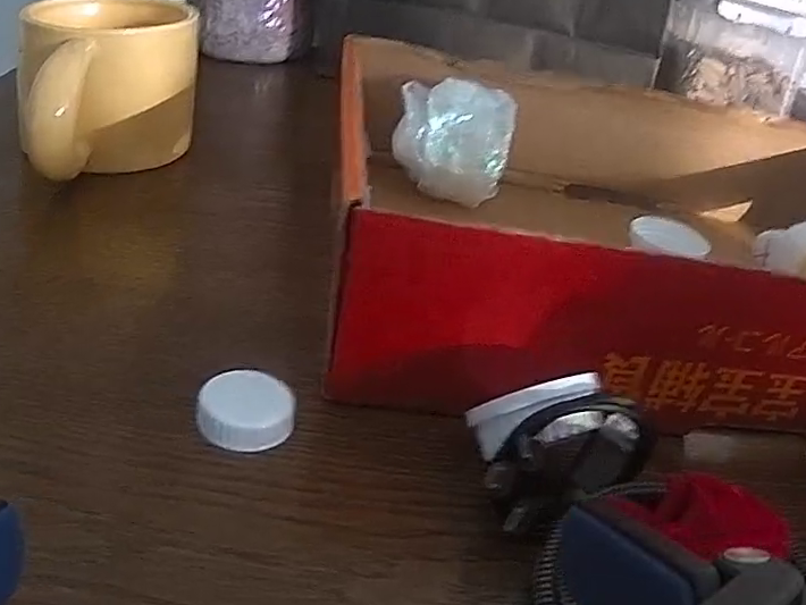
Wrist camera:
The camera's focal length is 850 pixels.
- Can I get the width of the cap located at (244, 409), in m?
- Looks like 0.030 m.
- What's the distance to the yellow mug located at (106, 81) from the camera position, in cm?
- That's 39.3 cm.
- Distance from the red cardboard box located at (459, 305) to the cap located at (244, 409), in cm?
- approx 7.2 cm
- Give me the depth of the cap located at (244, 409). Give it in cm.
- Roughly 25.8 cm.
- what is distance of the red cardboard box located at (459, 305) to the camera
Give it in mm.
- 253 mm, roughly.
